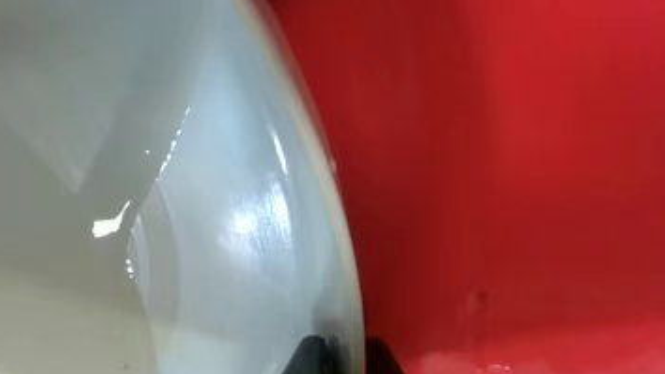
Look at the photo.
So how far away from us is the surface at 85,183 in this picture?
That's 9.2 centimeters.

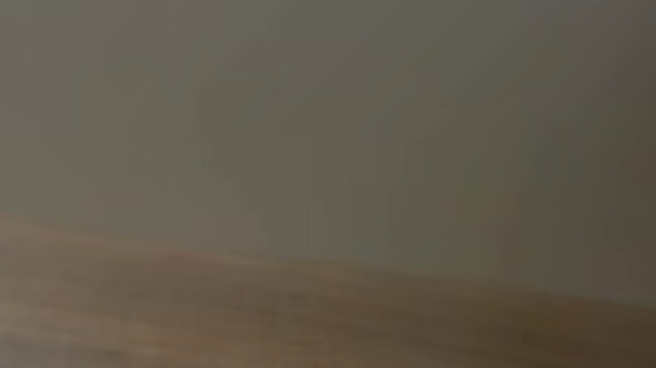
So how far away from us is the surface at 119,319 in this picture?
That's 51.3 centimeters.

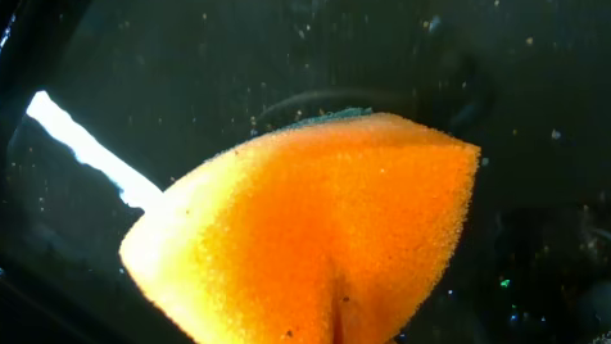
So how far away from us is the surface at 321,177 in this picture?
That's 6.5 centimeters.

